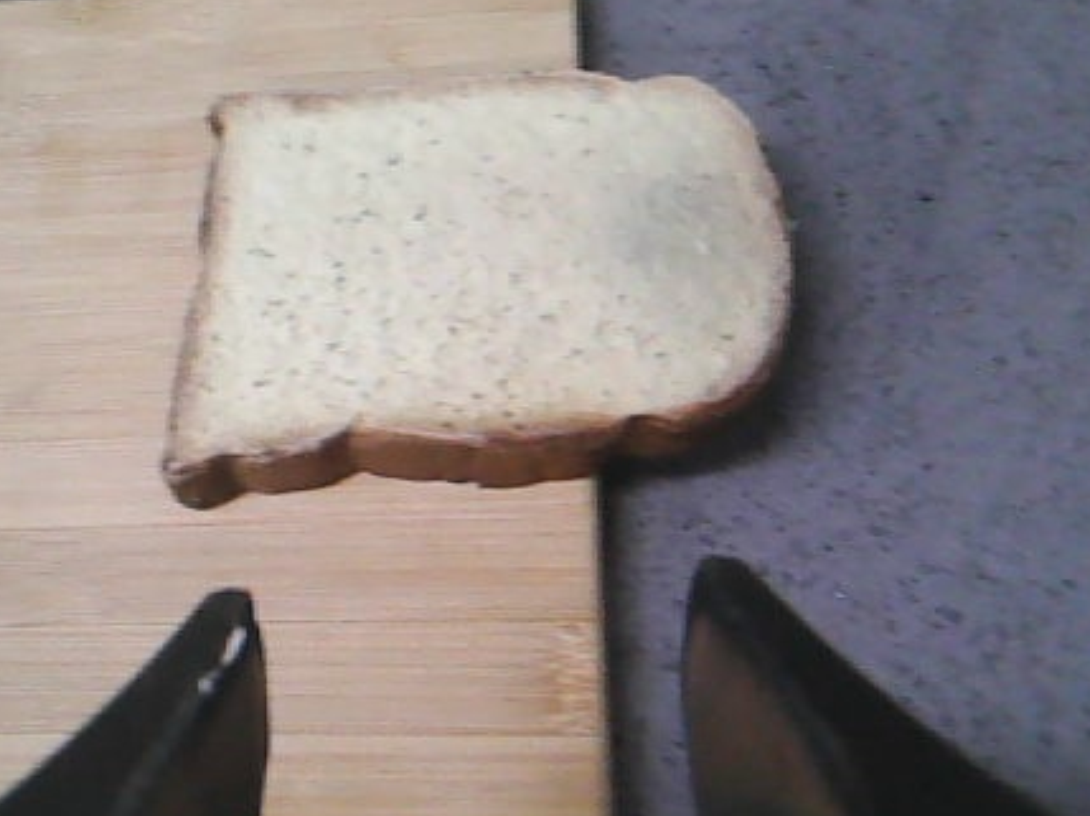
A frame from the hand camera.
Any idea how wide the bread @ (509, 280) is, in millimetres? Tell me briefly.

The breadth of the bread @ (509, 280) is about 135 millimetres.

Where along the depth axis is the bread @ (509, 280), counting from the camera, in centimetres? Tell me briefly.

The depth of the bread @ (509, 280) is 28.2 centimetres.

